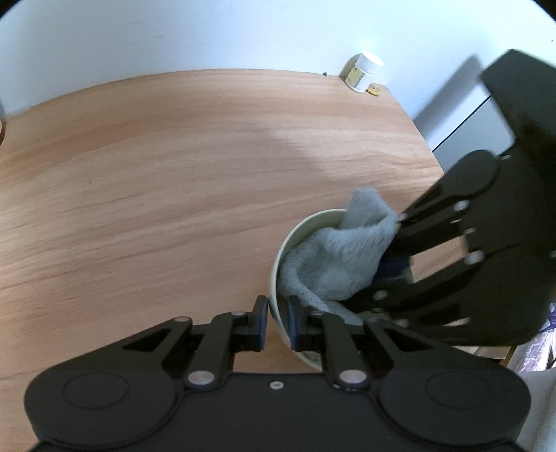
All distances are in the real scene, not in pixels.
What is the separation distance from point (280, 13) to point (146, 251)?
0.322 m

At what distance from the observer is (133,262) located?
0.187 metres

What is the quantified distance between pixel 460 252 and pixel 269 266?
0.954ft

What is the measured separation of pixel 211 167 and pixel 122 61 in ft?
0.647

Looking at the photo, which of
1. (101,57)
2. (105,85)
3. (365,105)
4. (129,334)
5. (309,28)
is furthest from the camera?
(365,105)

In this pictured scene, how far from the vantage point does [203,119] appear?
260 millimetres

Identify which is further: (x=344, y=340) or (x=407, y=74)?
(x=407, y=74)

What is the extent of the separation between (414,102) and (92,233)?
686 mm

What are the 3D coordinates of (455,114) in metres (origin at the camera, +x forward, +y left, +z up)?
(0.540, -0.477, 0.338)

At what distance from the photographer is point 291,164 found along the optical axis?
0.898ft

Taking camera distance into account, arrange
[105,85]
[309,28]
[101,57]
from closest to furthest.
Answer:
[101,57] < [105,85] < [309,28]

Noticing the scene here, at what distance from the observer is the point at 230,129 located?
26.6 cm

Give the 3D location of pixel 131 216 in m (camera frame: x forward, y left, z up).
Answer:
(0.200, 0.128, 0.019)

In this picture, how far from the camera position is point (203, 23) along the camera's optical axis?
0.736 ft

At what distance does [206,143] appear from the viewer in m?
0.250

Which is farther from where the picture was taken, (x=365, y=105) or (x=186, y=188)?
(x=365, y=105)

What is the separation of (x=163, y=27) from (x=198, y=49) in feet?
0.202

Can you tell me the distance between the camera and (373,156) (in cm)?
32.7

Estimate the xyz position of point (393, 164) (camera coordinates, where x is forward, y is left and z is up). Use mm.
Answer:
(336, -160, 104)

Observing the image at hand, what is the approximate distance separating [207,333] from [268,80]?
0.349m

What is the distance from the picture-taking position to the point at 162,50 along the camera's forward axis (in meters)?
0.238

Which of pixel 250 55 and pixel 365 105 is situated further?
pixel 365 105

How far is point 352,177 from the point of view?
29.7 cm
